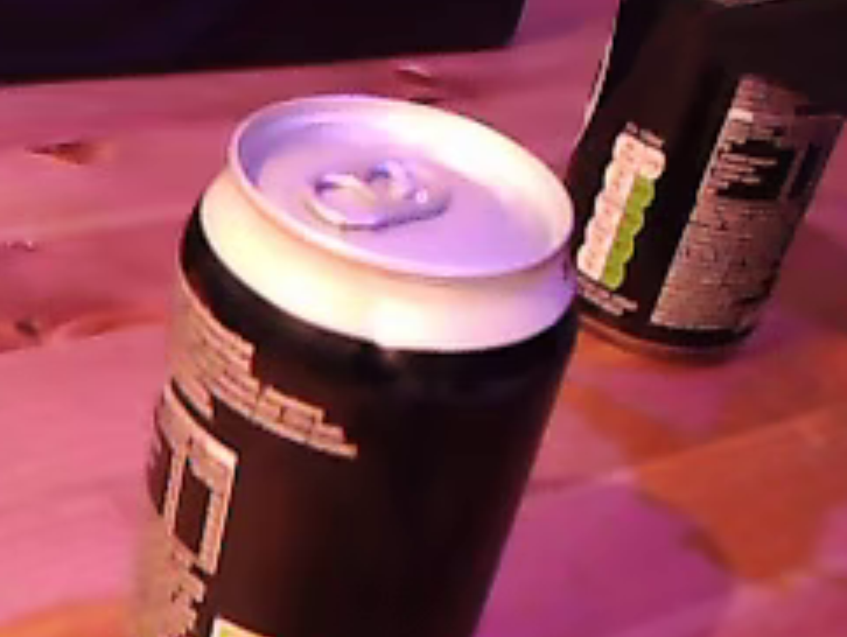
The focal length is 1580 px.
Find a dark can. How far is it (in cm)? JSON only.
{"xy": [376, 278], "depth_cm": 22.0}
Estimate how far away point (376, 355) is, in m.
0.222
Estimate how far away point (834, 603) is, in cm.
37.2
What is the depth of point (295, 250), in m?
0.221
